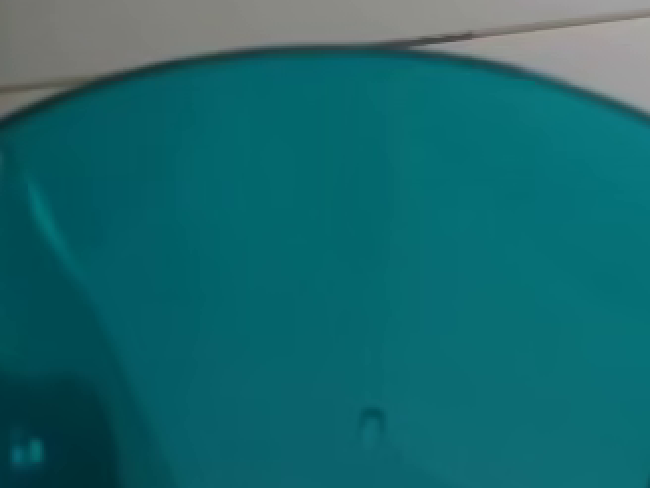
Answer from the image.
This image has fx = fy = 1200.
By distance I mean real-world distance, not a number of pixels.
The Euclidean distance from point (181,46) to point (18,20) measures 7 cm.
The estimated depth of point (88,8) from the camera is 51 cm.
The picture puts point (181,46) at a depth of 50 cm.
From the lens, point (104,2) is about 51 cm away.
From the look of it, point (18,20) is 51 cm from the camera.
